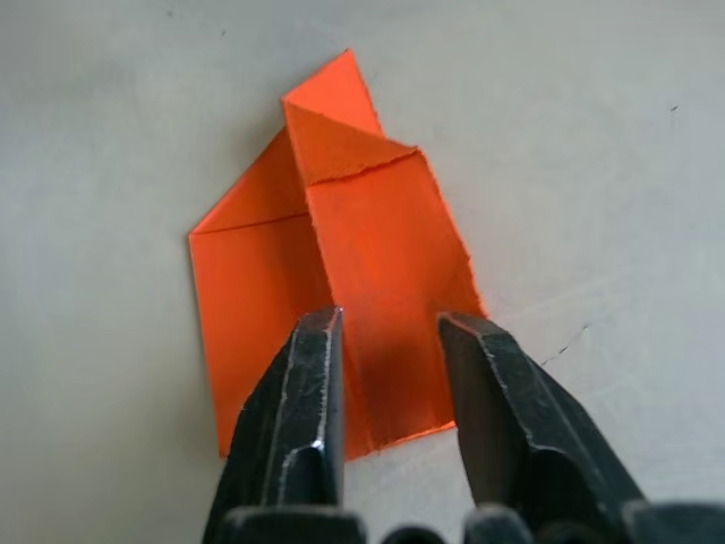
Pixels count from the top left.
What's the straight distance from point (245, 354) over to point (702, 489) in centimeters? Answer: Somewhere around 12.4 cm.
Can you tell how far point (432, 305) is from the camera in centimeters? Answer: Depth: 11.5 cm.
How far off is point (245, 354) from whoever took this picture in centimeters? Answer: Maybe 12.2 cm.
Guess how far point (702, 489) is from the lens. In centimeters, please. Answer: 11.2 cm or so.
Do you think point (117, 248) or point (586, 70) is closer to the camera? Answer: Looks like point (117, 248).
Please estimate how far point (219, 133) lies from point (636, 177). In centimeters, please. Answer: I'd say 15.1 cm.
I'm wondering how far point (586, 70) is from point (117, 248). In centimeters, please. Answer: Straight line: 18.4 cm.
